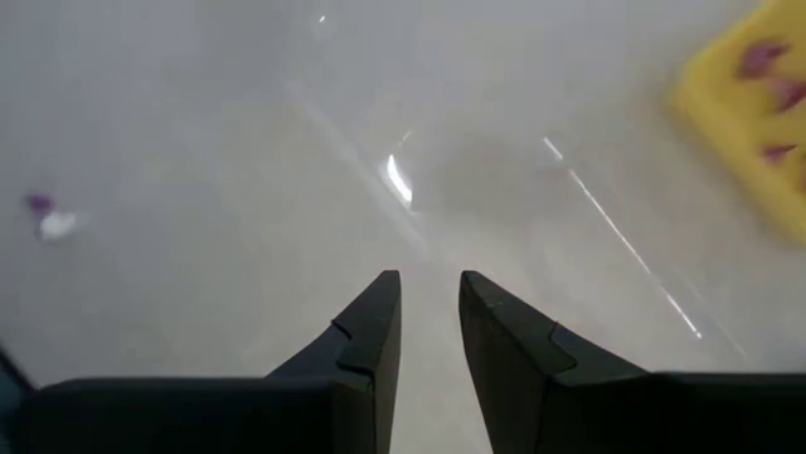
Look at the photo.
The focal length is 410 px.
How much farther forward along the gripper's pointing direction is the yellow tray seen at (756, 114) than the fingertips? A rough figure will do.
13 centimetres
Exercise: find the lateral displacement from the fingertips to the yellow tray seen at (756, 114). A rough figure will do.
18 centimetres to the right
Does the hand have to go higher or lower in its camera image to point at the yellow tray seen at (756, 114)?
up
